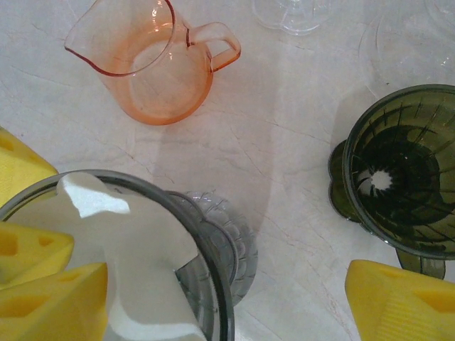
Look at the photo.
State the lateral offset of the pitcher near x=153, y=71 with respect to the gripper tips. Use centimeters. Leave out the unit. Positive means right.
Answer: -5.5
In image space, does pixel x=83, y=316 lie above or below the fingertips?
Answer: below
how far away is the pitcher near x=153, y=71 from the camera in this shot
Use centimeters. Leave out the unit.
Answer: 20.8
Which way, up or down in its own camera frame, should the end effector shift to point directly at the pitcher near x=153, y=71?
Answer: up
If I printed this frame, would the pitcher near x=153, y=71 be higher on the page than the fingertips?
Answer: yes
